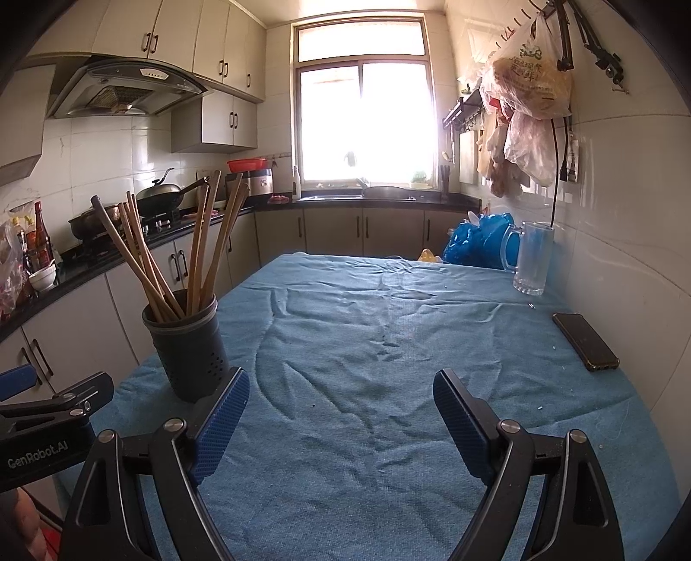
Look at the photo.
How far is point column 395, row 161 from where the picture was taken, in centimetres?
190.3 cm
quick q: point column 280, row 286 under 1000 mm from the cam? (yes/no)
yes
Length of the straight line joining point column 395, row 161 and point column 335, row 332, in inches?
77.5 in
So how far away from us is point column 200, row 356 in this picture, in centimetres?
22.5 cm
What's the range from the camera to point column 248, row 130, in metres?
1.782 m
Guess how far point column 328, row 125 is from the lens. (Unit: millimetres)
1901 mm
